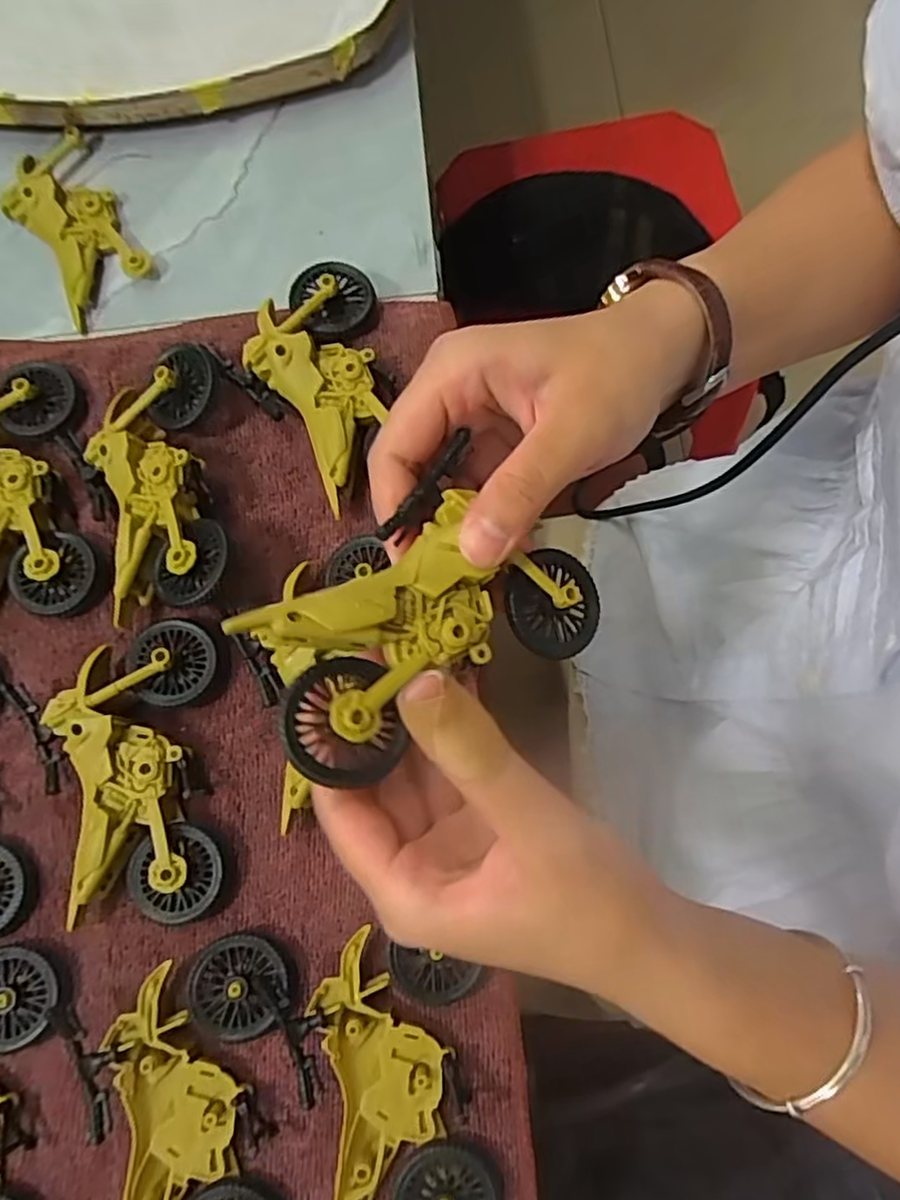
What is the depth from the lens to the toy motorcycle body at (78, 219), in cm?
32.7
